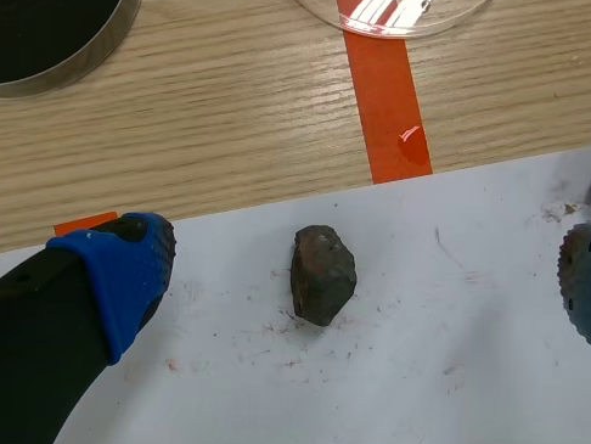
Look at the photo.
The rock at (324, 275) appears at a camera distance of 0.133 m.
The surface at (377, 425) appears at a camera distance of 0.148 m.
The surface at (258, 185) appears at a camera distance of 0.156 m.
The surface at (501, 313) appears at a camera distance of 0.153 m.
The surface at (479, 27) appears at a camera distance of 0.165 m.
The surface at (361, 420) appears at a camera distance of 0.148 m.
